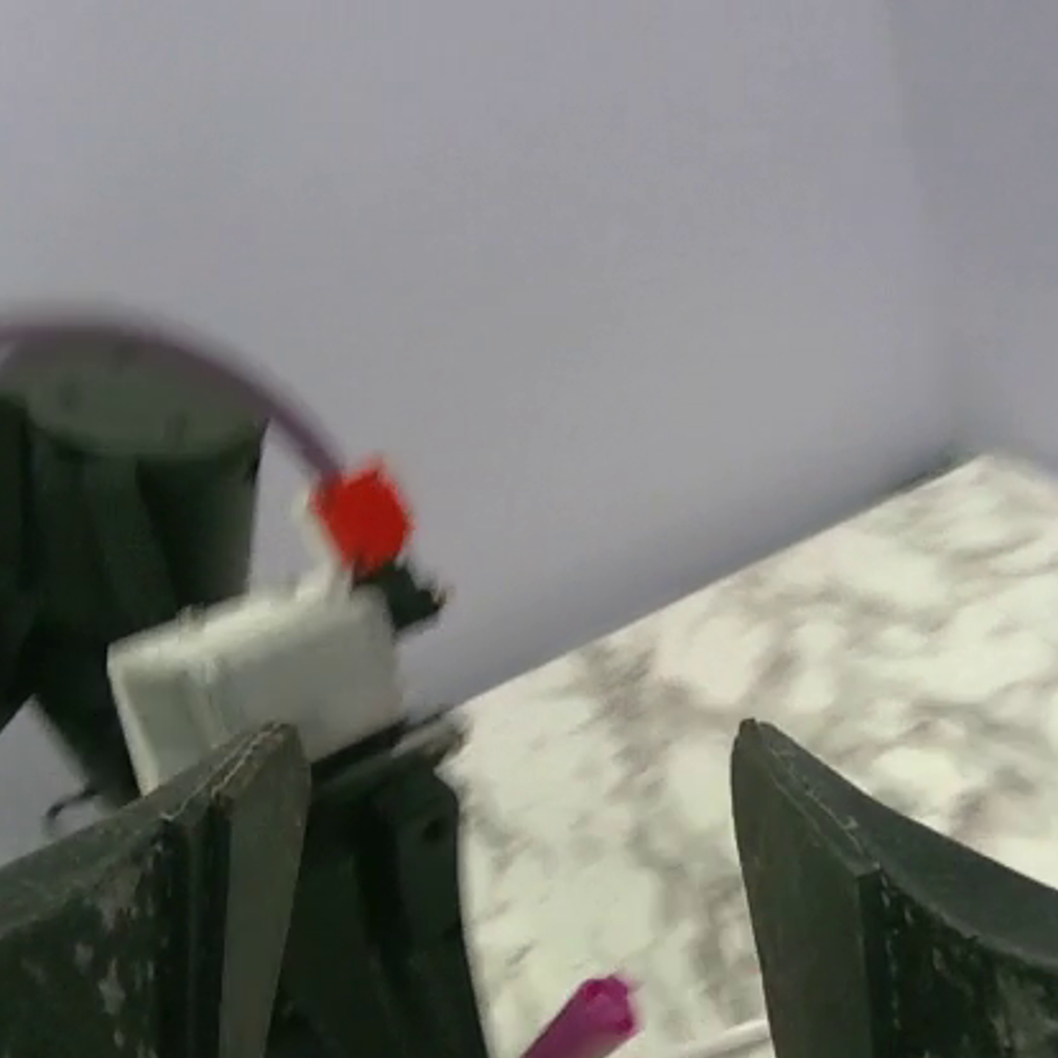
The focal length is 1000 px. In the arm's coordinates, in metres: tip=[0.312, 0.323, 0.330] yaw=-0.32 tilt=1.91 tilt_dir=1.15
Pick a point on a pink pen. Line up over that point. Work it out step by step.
Pink pen: pixel (592, 1021)
Spot straight below the gripper: (621, 1011)
Error right in the picture ≈ -0.005 m
Error up in the picture ≈ 0.000 m
Picture right, in the arm's axes = (cos(yaw), sin(yaw)) = (cos(-0.32), sin(-0.32)) = (0.949, -0.315)
Picture up, in the arm's axes = (-sin(yaw), cos(yaw)) = (0.315, 0.949)
Move = error right * picture right + error up * picture up = -0.005 * (0.949, -0.315) + 0.000 * (0.315, 0.949) = (-0.005, 0.002) m
Target = tip + move = (0.312, 0.323) + (-0.005, 0.002) = (0.307, 0.325) m
Distance to move = sqrt((-0.005)^2 + 0.002^2) = 0.005 m
Lined up already (within 0.02 m)? 0.005 < 0.02, so yes
